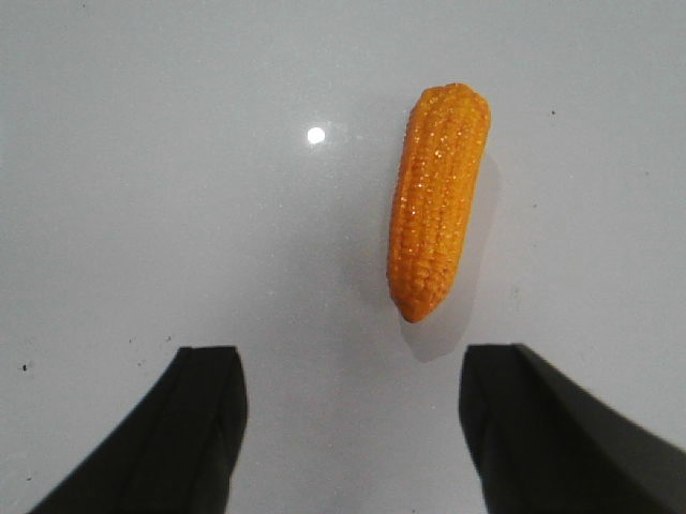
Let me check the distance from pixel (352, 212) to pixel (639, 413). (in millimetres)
~187 millimetres
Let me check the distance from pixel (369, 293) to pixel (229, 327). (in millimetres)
~84 millimetres
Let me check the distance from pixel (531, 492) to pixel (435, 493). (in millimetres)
~211 millimetres
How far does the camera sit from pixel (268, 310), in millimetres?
~310 millimetres
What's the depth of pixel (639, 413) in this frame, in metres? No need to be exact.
~0.27 metres
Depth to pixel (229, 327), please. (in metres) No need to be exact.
~0.31 metres
